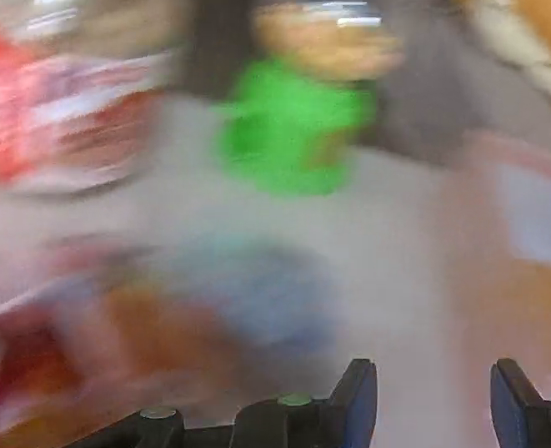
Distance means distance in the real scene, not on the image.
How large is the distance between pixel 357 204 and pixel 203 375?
0.189 m

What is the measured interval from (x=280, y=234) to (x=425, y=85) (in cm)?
89.3

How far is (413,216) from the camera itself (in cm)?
39.6

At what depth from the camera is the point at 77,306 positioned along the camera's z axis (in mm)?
234

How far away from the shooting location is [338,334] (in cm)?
29.4

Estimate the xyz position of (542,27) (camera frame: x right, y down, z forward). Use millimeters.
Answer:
(430, -331, 934)

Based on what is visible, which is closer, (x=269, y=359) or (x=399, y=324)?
(x=269, y=359)

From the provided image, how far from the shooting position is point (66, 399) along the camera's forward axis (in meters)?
0.202

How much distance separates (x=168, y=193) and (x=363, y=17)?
142 millimetres

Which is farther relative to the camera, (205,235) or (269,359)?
(205,235)

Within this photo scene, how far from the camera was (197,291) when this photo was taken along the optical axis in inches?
11.36

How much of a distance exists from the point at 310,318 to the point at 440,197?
0.629ft

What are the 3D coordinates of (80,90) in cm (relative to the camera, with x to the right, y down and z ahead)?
(-9.2, -5.9, 27.4)

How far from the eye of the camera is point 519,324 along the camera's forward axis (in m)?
0.256

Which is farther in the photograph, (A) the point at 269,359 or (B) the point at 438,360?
(B) the point at 438,360

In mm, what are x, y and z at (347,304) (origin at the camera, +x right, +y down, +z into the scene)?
(35, 40, 311)

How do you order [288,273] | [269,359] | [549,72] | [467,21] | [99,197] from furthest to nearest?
[467,21], [549,72], [99,197], [288,273], [269,359]

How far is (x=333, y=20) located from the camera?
326mm

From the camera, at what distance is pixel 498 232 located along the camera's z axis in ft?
0.986

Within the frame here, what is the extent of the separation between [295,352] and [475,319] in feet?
0.322

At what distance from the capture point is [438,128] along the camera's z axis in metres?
1.045

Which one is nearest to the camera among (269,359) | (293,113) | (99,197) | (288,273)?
(269,359)

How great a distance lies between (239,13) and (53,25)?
1.916 metres
